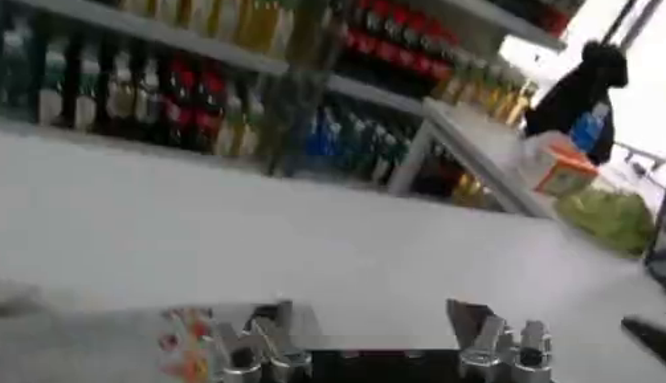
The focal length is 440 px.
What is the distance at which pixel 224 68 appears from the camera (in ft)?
4.401

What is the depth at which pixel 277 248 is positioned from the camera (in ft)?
1.419

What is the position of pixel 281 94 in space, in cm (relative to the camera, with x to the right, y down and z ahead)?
(-14.9, -28.1, 128.7)

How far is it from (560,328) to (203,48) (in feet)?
3.366

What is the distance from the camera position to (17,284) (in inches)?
11.58

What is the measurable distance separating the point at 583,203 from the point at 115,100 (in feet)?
3.719

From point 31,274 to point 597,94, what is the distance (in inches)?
58.74

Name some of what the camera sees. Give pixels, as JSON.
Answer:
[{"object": "colourful band", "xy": [188, 367]}]

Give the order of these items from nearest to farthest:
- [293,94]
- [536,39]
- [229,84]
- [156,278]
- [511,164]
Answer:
[156,278]
[511,164]
[293,94]
[229,84]
[536,39]

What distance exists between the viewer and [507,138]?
4.190 ft

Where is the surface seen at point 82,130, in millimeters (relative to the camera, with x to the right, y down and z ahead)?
(-646, -157, 1149)

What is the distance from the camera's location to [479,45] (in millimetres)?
1852

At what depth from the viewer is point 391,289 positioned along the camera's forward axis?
44.8cm

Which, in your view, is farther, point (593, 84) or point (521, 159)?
point (593, 84)

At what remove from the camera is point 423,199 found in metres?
1.678

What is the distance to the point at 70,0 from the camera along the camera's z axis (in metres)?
0.983

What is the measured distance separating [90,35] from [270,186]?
1012 millimetres

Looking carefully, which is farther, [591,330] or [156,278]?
[591,330]
